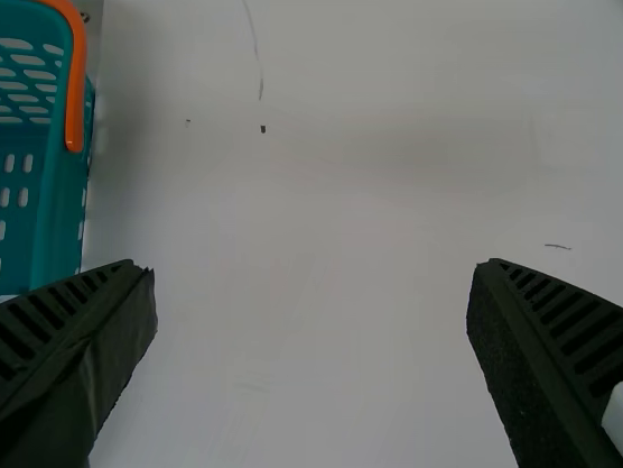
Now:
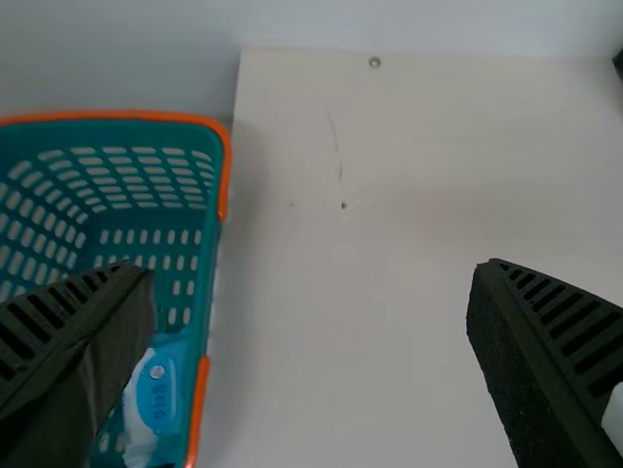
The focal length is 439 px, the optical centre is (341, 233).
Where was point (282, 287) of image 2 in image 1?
[178, 241]
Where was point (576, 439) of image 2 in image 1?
on the gripper
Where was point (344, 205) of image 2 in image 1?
[264, 131]
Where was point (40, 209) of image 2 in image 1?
out of view
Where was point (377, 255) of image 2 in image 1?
[306, 196]
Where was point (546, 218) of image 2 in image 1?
[524, 148]
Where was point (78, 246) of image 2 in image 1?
out of view
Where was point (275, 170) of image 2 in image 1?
[166, 74]
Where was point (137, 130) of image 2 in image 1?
out of view
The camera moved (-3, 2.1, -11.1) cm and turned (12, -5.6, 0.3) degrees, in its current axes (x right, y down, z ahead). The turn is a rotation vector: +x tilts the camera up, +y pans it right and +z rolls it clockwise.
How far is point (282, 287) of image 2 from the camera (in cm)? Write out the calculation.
In image 1: (178, 241)
Lens distortion: small
With the camera's turn undone = (178, 241) rotated by (-12, 5.6, -0.3) degrees = (222, 334)
Shift in x = 222 - 282 = -60 px
Pixels from centre = 222 - 341 = -119 px
Depth = (focal length * move right - pixels from centre * move ahead) / shift = (439 * (-3) - (-119) * (-11.1)) / (-60) = (-1317 - 1320.9) / (-60) = -2637.9 / (-60) = 44.0 cm
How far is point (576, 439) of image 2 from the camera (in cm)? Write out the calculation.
In image 1: it moves with the camera, so can't triangulate
Depth: about 6.4 cm
